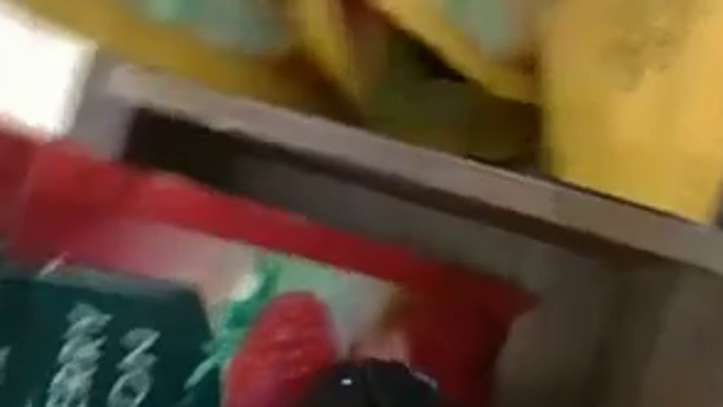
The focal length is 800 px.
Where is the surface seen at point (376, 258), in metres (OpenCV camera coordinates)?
(0.002, 0.007, 0.100)

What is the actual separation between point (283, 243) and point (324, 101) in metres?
0.022

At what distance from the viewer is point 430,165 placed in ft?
0.306

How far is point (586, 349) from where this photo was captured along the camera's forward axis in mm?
112

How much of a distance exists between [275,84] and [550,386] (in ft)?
0.185

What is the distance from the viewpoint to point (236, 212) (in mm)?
92

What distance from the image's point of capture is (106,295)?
0.085m

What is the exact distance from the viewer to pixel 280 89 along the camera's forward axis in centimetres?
10.2

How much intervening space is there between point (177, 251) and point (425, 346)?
3.6cm

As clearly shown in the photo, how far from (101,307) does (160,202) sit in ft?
0.044

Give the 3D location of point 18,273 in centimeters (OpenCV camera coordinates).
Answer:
(-3.7, 0.7, 8.1)

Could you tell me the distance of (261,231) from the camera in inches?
3.67

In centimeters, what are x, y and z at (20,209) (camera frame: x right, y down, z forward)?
(-3.6, 0.1, 8.1)

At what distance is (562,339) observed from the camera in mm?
112

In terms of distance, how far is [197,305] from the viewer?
90 millimetres

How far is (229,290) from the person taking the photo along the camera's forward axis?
0.092 m
